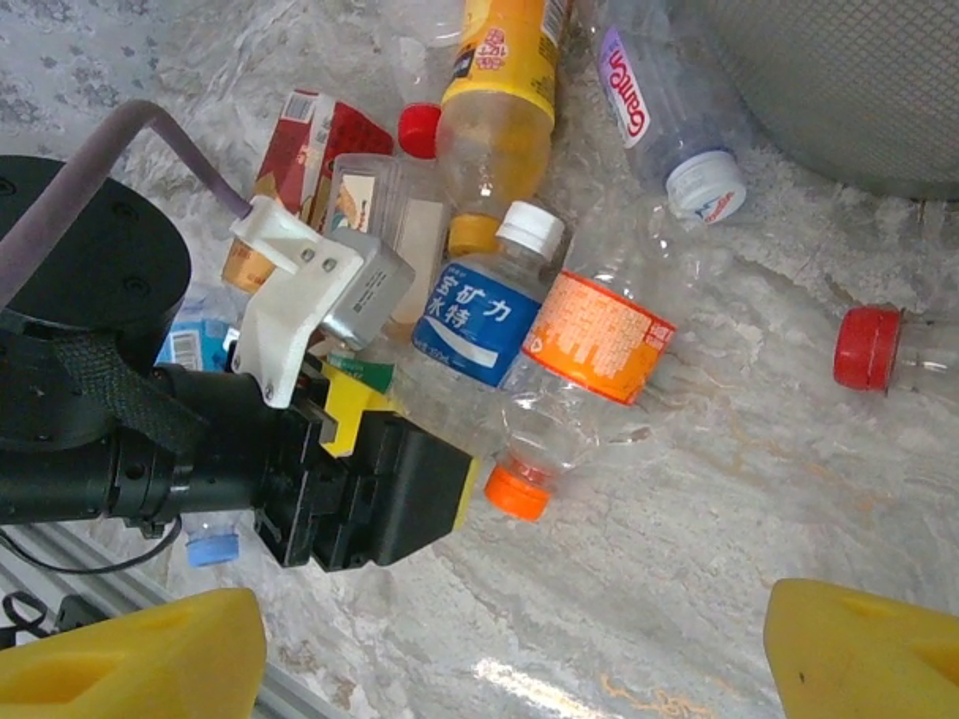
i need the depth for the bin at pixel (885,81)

7.4 inches

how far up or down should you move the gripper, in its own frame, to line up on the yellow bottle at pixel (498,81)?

up: 3.0 inches

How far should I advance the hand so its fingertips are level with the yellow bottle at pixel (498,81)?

11.3 inches

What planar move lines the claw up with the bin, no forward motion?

right: 4.6 inches and up: 2.9 inches

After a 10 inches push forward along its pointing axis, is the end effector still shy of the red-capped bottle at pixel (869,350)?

no

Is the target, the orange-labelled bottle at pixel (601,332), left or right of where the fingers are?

right

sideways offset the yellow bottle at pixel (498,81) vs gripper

left: 0.2 inches

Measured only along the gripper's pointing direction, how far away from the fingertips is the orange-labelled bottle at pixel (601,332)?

6.7 inches

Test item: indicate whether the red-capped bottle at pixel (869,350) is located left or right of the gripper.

right

